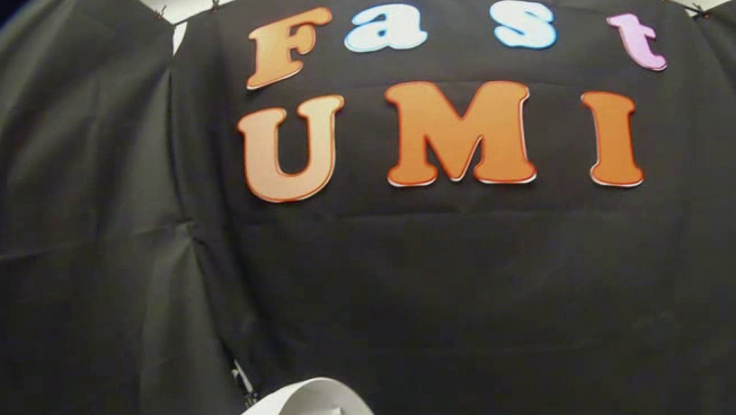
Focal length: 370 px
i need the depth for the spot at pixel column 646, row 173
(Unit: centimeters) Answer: 88.9 centimeters
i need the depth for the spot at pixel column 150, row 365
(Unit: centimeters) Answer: 84.1 centimeters
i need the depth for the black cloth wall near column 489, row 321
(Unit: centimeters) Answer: 92.5 centimeters
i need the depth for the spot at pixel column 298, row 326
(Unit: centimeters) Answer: 106.6 centimeters
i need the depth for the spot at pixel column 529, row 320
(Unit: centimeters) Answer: 89.9 centimeters
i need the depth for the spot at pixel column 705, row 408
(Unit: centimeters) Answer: 66.4 centimeters
